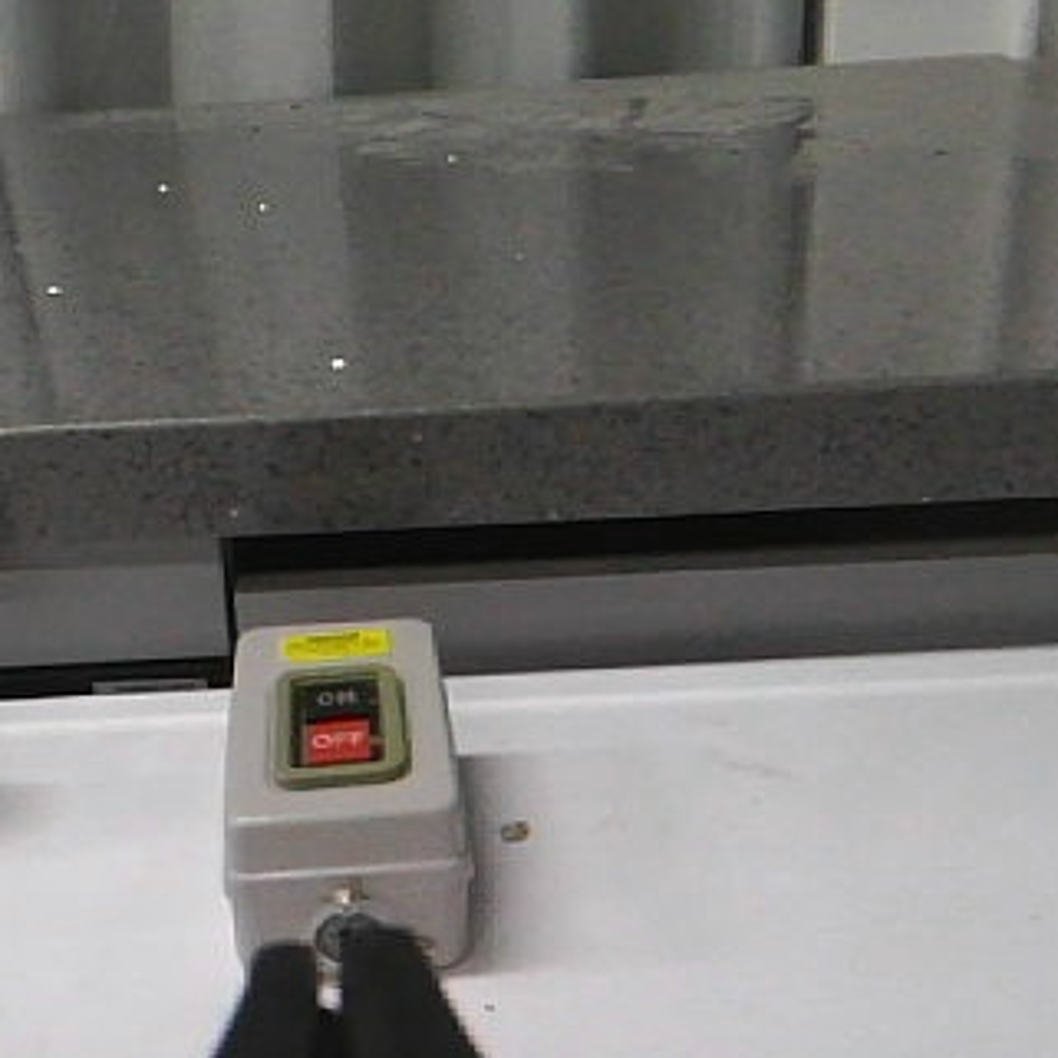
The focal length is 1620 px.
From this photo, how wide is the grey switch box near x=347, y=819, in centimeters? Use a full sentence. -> The grey switch box near x=347, y=819 is roughly 5.6 centimeters across.
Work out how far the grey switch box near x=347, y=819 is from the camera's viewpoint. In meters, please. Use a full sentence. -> The depth of the grey switch box near x=347, y=819 is 0.375 meters.
